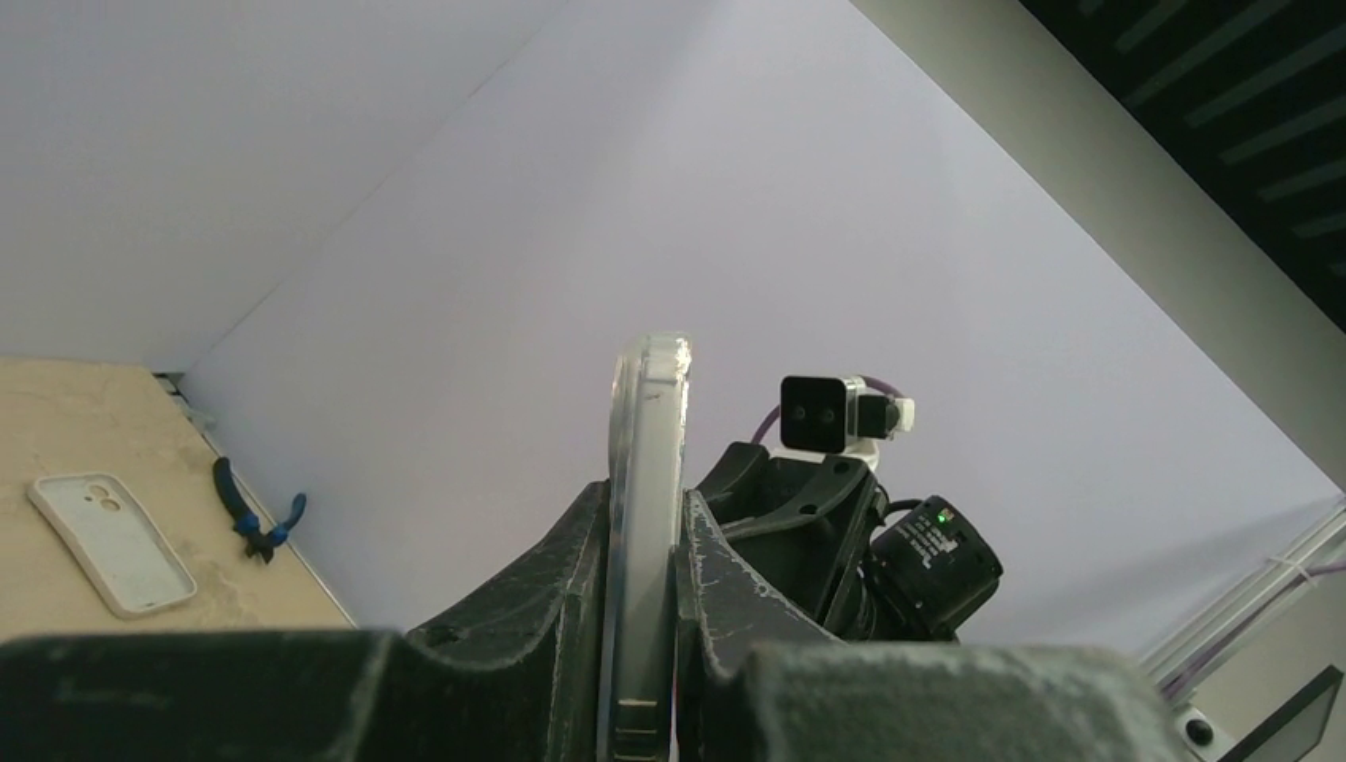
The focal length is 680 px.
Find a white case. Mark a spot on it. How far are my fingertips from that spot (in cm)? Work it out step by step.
Where the fingertips would meet: pixel (646, 499), depth ≈ 14.8 cm
White case: pixel (96, 515), depth ≈ 61.1 cm
Forward = object depth - fingertip depth = 61.1 - 14.8 = 46.3 cm
Right of the fingertips ≈ -52.5 cm
Down from the fingertips ≈ 9.2 cm
Total distance = √(forward² + right² + down²) = √(46.3² + (-52.5)² + 9.2²) = 70.6 cm
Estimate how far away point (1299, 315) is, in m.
2.202
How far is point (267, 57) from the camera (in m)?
0.619
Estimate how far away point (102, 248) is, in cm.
65.3
